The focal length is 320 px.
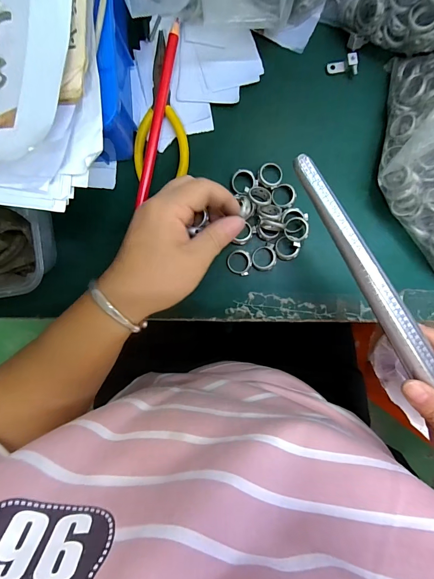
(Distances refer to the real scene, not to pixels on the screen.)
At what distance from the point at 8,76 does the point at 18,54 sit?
1.4cm

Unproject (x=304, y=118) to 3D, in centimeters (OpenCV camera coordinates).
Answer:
(7.8, -15.2, 28.9)

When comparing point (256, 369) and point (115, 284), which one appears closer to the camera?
point (115, 284)

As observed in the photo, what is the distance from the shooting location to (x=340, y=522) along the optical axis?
178 millimetres

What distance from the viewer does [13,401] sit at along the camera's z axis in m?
0.221

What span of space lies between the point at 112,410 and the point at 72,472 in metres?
0.048

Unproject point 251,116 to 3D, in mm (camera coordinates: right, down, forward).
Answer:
(30, -154, 288)

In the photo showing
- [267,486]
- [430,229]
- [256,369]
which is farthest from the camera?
[256,369]

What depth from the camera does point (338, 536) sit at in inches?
6.78

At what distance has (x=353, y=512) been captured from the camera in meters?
0.182

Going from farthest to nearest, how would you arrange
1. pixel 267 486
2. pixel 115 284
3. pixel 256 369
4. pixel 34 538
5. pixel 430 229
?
1. pixel 256 369
2. pixel 430 229
3. pixel 115 284
4. pixel 267 486
5. pixel 34 538

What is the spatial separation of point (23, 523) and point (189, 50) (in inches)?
13.63

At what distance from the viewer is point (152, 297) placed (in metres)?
0.222

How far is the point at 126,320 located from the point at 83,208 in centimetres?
13.0

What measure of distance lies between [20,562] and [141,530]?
0.156 ft

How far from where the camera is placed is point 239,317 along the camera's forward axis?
294 millimetres

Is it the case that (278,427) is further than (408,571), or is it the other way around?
(278,427)

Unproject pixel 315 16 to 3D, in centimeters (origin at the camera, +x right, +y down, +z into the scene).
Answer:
(8.6, -24.0, 28.5)

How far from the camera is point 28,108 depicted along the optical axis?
17.5 cm

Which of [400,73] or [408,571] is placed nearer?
[408,571]

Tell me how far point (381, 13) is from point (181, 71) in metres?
0.162

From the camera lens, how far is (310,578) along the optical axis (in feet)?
0.493

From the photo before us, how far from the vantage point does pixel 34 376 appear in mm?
226
